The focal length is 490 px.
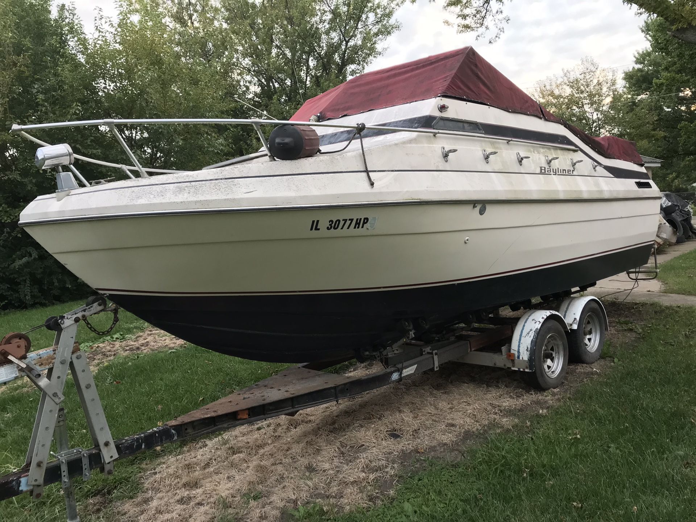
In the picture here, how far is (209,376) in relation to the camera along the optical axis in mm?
5305

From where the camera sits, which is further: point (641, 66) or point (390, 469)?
point (641, 66)

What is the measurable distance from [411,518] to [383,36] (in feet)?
69.3

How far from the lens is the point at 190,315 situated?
3.01 m

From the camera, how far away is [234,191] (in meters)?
2.65

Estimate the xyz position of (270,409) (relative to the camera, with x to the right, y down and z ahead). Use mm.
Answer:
(-496, 949, 3135)

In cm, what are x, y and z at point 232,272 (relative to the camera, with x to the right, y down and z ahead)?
(-67, 6, 284)

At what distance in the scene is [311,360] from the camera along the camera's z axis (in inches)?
143

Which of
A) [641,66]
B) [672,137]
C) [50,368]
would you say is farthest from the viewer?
[641,66]

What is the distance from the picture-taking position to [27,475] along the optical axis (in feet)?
7.55

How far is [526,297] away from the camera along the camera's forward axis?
168 inches

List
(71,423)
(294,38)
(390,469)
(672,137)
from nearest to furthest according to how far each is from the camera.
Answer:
(390,469) → (71,423) → (294,38) → (672,137)

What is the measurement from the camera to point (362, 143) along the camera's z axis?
2998 mm

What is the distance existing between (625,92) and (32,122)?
32.0 meters

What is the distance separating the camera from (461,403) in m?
4.08

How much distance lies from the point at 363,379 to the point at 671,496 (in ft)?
6.14

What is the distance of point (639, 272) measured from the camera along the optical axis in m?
6.95

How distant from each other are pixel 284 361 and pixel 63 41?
14020 millimetres

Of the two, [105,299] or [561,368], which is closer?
[105,299]

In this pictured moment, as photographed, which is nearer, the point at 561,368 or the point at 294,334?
the point at 294,334

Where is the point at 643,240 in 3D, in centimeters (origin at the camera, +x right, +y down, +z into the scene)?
(373, -26, 616)

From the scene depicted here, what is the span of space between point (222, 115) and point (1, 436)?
48.9ft

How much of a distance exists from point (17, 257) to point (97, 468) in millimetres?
12043
